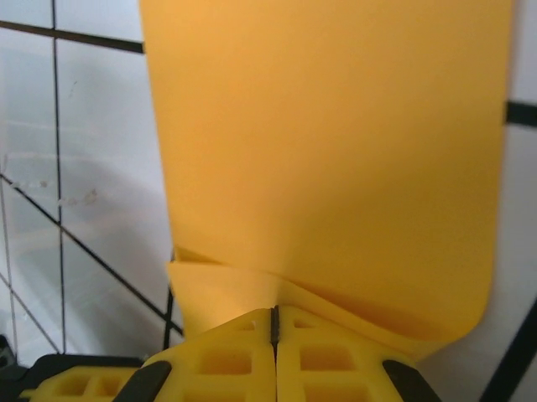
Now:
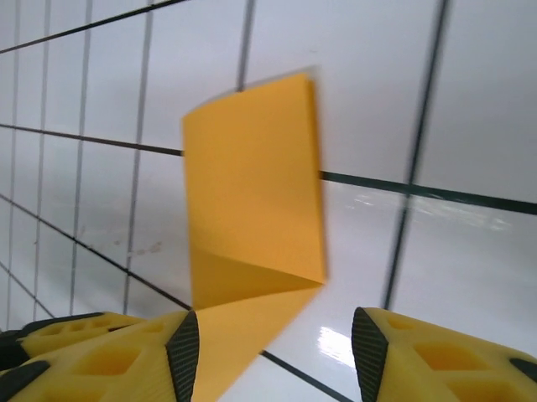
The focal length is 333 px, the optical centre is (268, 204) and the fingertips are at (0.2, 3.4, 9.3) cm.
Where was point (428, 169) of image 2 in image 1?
out of view
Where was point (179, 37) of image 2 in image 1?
out of view
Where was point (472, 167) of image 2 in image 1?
out of view
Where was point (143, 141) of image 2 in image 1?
[58, 22]
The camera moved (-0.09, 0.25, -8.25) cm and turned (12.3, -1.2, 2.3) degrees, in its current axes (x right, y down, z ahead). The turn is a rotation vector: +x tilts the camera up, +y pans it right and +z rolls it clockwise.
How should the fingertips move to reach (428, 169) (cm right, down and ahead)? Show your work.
Match in image 1: out of view, so can't triangulate
Depth by eye ≈ 12.7 cm
Right of the camera = (x - centre x) × depth / focal length = (428 - 268) × 12.7 / 333 = 6.1 cm
Down from the camera = (y - centre y) × depth / focal length = (169 - 204) × 12.7 / 333 = -1.3 cm
Offset = (right, down, depth) - fingertips = (6.1, -1.3, 12.7) - (0.2, 3.4, 9.3) = (5.9, -4.7, 3.4) cm
Would closing now pinch that exact spot? no
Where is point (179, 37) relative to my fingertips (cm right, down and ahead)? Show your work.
Match in image 1: out of view, so can't triangulate
Depth by eye ≈ 21.8 cm
Right of the camera ≈ -5.9 cm
Down from the camera ≈ -11.1 cm
Offset = (right, down, depth) - fingertips = (-5.9, -11.1, 21.8) - (0.2, 3.4, 9.3) = (-6.1, -14.5, 12.5) cm
Would closing now pinch that exact spot? no
